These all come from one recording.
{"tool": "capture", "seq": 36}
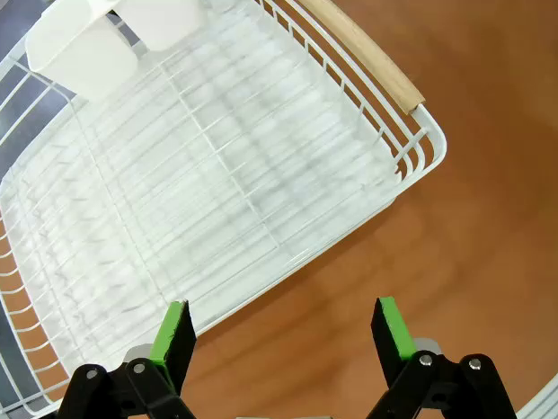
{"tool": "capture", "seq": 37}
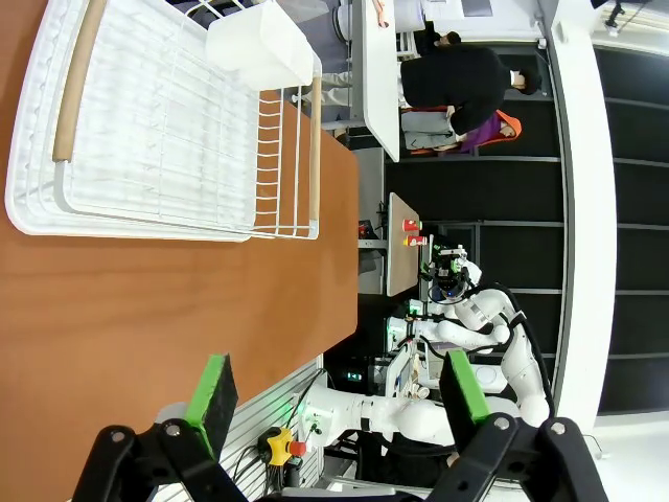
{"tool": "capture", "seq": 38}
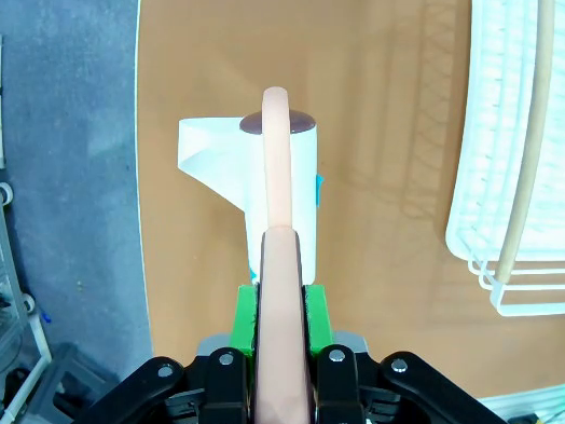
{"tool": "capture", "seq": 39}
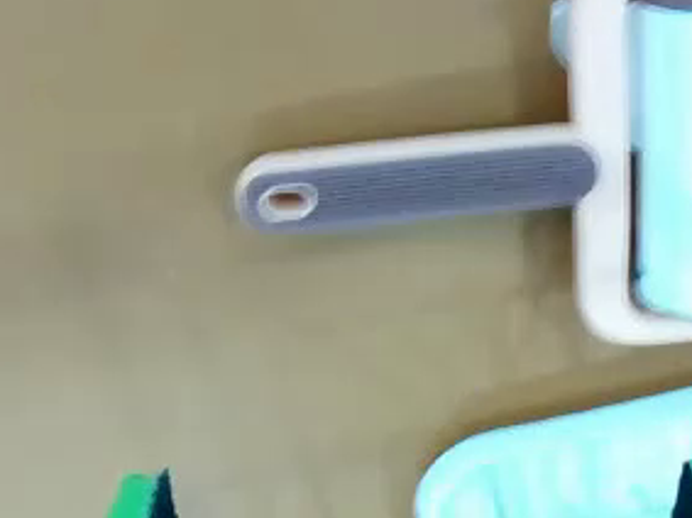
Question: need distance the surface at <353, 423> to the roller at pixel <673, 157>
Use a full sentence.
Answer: Going straight from the surface at <353, 423> to the roller at pixel <673, 157> covers 155 mm.

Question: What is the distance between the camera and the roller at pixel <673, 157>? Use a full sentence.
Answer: Looking through the camera, the roller at pixel <673, 157> is about 262 mm away.

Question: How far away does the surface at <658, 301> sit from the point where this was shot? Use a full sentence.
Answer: The distance between the lens and the surface at <658, 301> is 290 mm.

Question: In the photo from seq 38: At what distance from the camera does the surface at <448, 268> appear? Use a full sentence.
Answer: The depth of the surface at <448, 268> is 425 mm.

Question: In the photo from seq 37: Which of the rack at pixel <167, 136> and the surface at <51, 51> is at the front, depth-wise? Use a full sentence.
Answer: Between the rack at pixel <167, 136> and the surface at <51, 51>, the one more in the foreground is the surface at <51, 51>.

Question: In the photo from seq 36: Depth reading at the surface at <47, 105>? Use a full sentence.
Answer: The depth of the surface at <47, 105> is 354 mm.

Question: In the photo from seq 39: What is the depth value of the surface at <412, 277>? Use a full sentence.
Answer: The surface at <412, 277> appears at a camera distance of 307 mm.

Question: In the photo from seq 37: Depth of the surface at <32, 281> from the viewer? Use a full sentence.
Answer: The surface at <32, 281> appears at a camera distance of 276 mm.

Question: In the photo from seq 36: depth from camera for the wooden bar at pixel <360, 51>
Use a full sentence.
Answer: The depth at the wooden bar at pixel <360, 51> is 164 mm.

